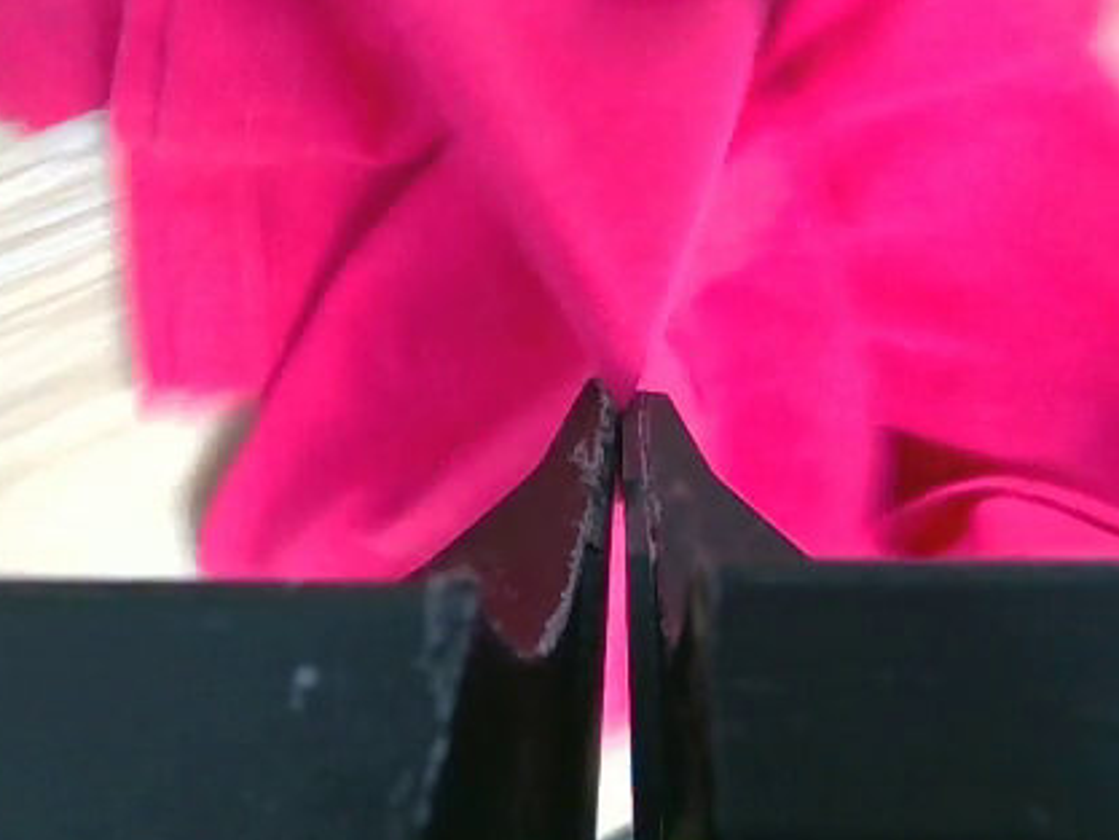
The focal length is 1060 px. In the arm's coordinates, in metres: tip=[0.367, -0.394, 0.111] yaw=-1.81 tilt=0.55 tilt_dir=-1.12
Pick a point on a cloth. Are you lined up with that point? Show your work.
Cloth: pixel (631, 175)
Spot straight below the gripper: (441, 163)
Offset right in the picture ≈ 0.023 m
Offset up in the picture ≈ 0.012 m
Picture right, in the arm's axes = (cos(yaw), sin(yaw)) = (cos(-1.81), sin(-1.81)) = (-0.237, -0.972)
Picture up, in the arm's axes = (-sin(yaw), cos(yaw)) = (0.972, -0.237)
Move = offset right × picture right + offset up × picture up = 0.023 × (-0.237, -0.972) + 0.012 × (0.972, -0.237) = (0.006, -0.025) m
New position = tip + move = (0.367, -0.394) + (0.006, -0.025) = (0.373, -0.419) m
Distance to move = √(0.006² + (-0.025)²) = 0.026 m
Lined up (within 0.02 m)? 0.026 ≥ 0.02, so no
